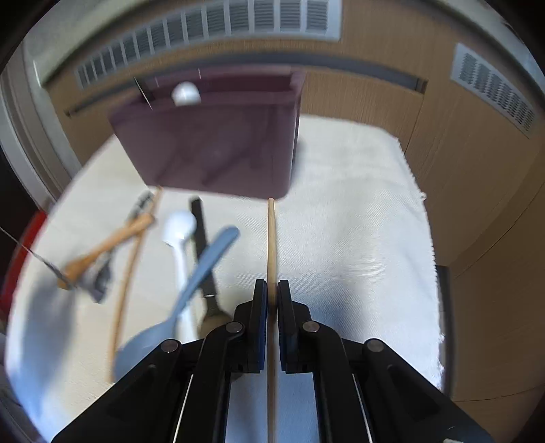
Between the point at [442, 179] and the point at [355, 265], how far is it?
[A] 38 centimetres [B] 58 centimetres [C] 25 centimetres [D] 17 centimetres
A
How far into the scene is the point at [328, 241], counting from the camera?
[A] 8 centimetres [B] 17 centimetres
B
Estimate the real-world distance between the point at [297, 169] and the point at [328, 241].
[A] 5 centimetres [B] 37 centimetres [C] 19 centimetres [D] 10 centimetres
D
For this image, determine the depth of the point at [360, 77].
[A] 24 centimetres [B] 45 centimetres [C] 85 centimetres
A
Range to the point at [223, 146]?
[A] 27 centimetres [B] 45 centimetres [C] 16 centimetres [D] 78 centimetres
C
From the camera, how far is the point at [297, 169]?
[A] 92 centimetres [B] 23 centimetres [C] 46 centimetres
B
